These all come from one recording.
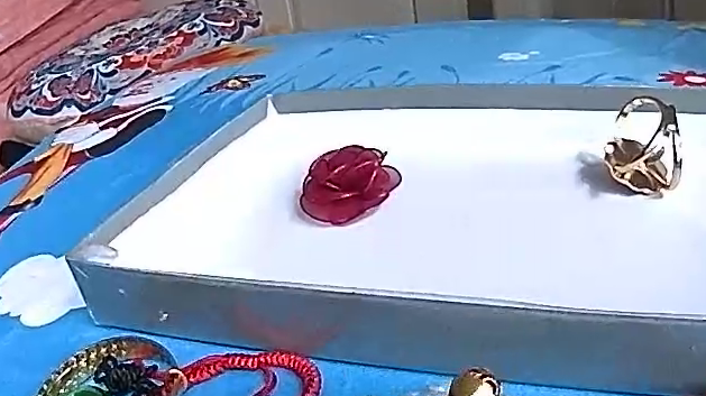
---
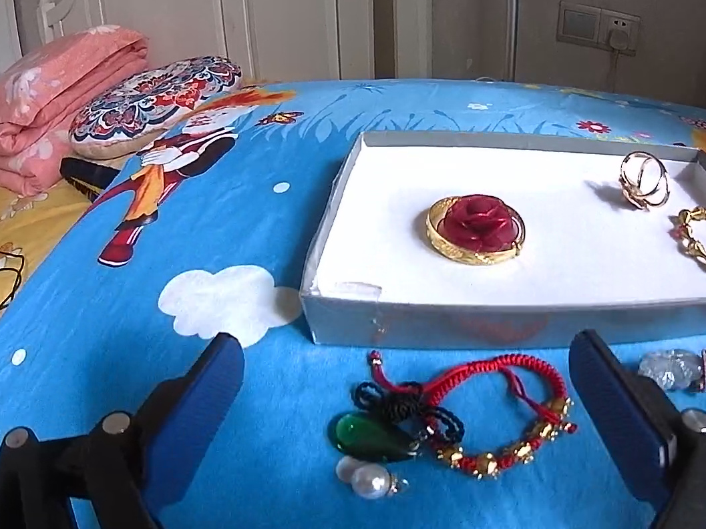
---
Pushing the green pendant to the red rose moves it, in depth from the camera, farther
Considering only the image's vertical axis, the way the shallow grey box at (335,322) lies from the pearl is up.
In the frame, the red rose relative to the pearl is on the right.
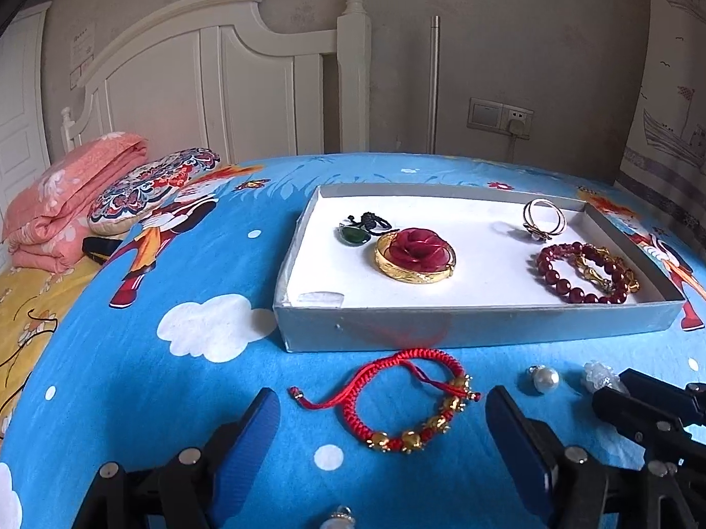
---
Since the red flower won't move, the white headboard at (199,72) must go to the right in the image to meet it.
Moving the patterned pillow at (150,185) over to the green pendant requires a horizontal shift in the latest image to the right.
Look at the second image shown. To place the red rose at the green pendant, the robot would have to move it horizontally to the left in the image.
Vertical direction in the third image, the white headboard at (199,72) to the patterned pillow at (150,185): down.
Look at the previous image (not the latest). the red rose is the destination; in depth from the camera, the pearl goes farther
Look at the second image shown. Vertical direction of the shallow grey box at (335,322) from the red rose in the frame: down
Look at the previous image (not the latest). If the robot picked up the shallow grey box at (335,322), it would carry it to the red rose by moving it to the right in the frame.
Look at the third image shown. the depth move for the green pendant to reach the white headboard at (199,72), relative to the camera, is farther
